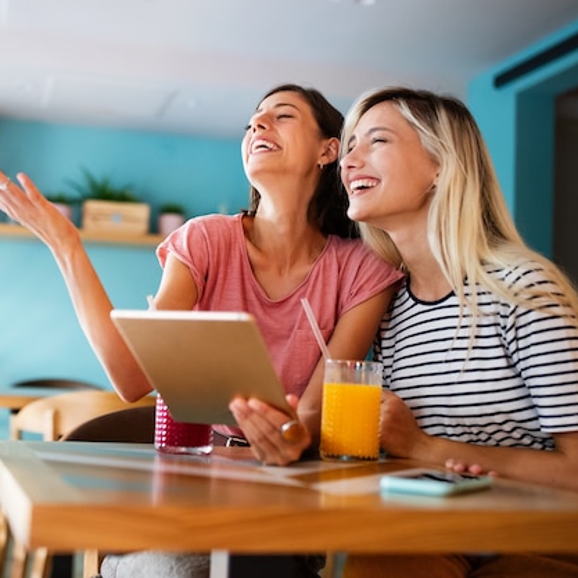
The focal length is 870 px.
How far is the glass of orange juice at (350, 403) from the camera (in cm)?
123.7
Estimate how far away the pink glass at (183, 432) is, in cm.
127.7
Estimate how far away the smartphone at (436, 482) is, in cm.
92.7
